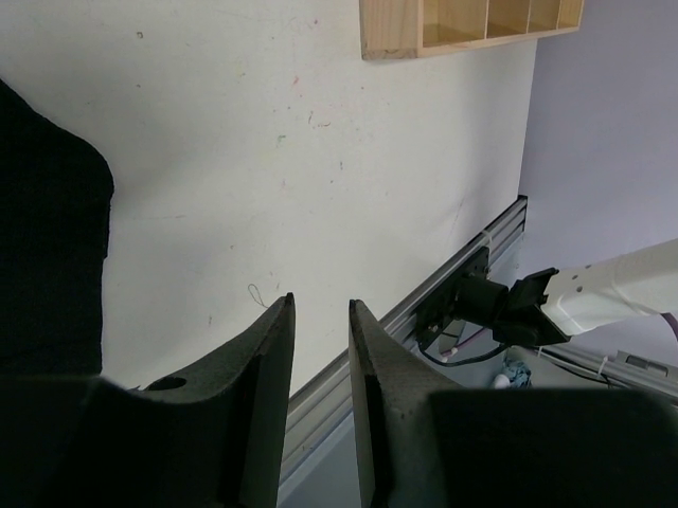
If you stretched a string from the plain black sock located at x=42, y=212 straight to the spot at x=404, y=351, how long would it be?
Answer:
164 mm
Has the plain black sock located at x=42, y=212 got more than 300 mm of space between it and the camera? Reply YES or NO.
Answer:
NO
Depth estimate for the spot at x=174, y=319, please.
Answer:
248 mm
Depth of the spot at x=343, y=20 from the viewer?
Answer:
293 mm
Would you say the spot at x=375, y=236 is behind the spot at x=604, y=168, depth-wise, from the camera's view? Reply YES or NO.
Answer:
NO
